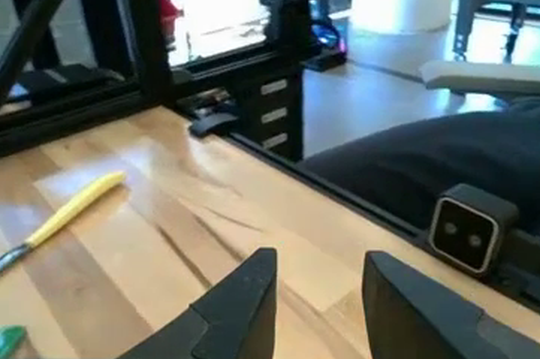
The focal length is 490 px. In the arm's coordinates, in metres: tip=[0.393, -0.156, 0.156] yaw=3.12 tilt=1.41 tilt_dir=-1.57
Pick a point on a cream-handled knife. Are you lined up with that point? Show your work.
Cream-handled knife: pixel (18, 250)
Spot straight below the gripper: below the picture
Offset right in the picture ≈ -0.228 m
Offset up in the picture ≈ 0.217 m
Picture right, in the arm's axes = (cos(yaw), sin(yaw)) = (cos(3.12), sin(3.12)) = (-1.000, 0.022)
Picture up, in the arm's axes = (-sin(yaw), cos(yaw)) = (-0.022, -1.000)
Move = offset right × picture right + offset up × picture up = -0.228 × (-1.000, 0.022) + 0.217 × (-0.022, -1.000) = (0.223, -0.222) m
Goal = tip + move = (0.393, -0.156) + (0.223, -0.222) = (0.616, -0.378) m
Length of the move = √(0.223² + (-0.222)²) = 0.315 m
Lined up (within 0.02 m)? 0.315 ≥ 0.02, so no
